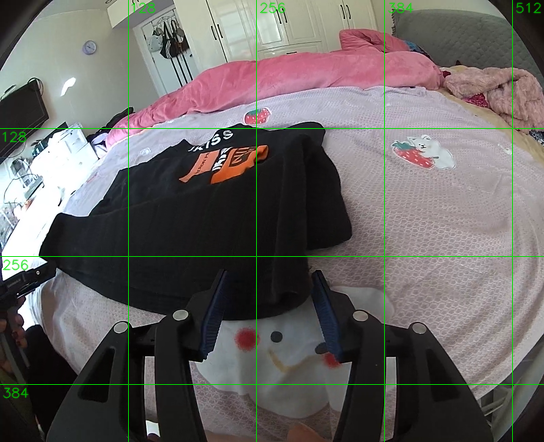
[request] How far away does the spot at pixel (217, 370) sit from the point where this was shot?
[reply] 10.9 cm
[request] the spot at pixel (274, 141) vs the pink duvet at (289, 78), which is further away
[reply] the pink duvet at (289, 78)
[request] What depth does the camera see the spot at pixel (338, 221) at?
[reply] 14.4 cm
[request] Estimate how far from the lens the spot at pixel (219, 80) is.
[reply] 51.3 cm
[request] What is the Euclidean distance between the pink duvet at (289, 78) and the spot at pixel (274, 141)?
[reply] 29.6 cm
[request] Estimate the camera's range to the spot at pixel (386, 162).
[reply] 20.8 cm
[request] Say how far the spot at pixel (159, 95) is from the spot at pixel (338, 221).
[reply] 384.9 cm
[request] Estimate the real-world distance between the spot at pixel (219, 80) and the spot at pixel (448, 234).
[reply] 66.3 cm
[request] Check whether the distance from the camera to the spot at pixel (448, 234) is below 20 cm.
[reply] yes
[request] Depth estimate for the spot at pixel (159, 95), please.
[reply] 266.9 cm
